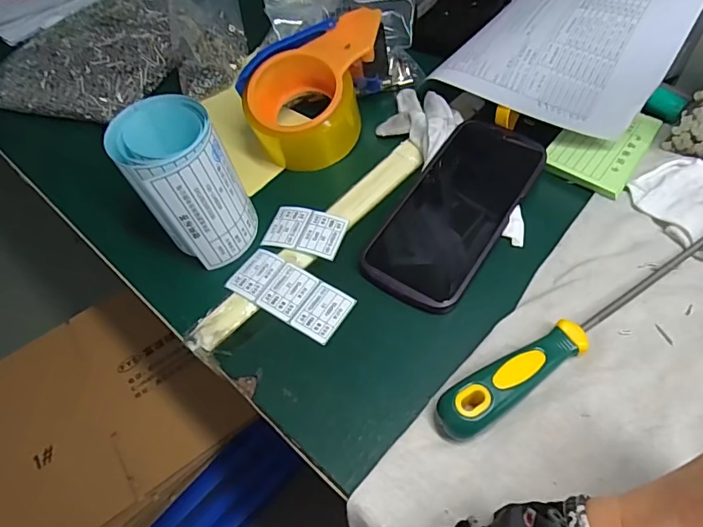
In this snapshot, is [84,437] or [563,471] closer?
[563,471]

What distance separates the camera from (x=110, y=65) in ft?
1.647

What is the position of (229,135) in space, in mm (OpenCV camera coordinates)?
(-111, -118, 457)

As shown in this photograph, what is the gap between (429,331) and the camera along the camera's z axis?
1.091 feet

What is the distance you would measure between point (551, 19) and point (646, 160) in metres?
0.138

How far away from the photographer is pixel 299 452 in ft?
0.990

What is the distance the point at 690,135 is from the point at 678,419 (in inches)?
8.91

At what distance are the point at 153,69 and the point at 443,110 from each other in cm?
31.3

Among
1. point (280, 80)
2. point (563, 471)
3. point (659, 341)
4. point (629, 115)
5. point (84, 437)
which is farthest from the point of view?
point (84, 437)

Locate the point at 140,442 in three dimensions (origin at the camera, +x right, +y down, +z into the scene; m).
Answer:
(-0.249, 0.213, 0.595)

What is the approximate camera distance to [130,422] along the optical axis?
611mm

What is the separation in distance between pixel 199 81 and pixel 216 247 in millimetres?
224

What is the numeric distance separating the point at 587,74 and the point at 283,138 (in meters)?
0.244

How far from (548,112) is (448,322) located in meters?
0.188

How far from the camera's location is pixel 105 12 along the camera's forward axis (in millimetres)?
567

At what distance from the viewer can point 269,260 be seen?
1.242 ft

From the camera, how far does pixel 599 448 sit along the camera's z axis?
279 mm

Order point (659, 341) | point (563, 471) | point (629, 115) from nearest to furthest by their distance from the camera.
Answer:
point (563, 471)
point (659, 341)
point (629, 115)

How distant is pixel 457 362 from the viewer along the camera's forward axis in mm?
314

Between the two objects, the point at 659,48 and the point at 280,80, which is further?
the point at 280,80

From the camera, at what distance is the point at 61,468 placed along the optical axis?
602mm

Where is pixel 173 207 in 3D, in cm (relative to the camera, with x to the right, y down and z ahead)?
(-11.6, -3.6, 32.8)

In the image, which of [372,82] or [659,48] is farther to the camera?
[372,82]
